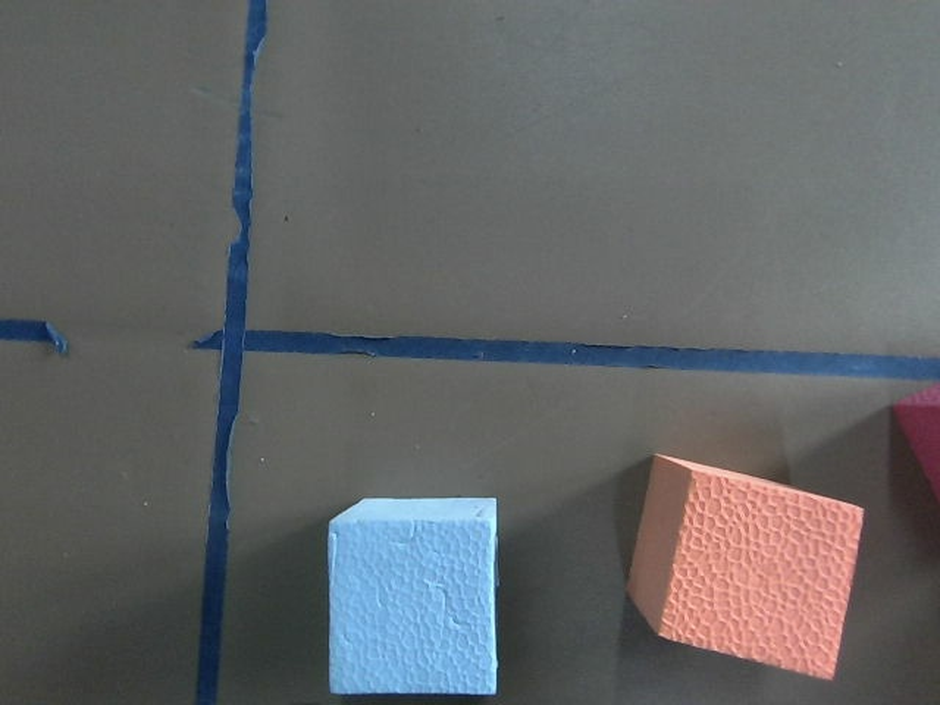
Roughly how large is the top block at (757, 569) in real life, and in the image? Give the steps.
Physical size ≈ 7.8 cm
Opposite edges: (637, 541), (849, 592)
Apparent size = √((849 - 637)² + (592 - 541)²) = 218 px
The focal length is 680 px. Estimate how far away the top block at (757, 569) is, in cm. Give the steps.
Distance from the camera = focal length × physical size / apparent size = 680 × 7.8 / 218 = 24.3 cm
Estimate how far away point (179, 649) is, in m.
0.302
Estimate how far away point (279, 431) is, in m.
0.306
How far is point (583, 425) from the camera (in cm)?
29.9
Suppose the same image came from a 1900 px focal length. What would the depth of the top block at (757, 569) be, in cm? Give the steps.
Distance from the camera = focal length × physical size / apparent size = 1900 × 7.8 / 218 = 68.0 cm
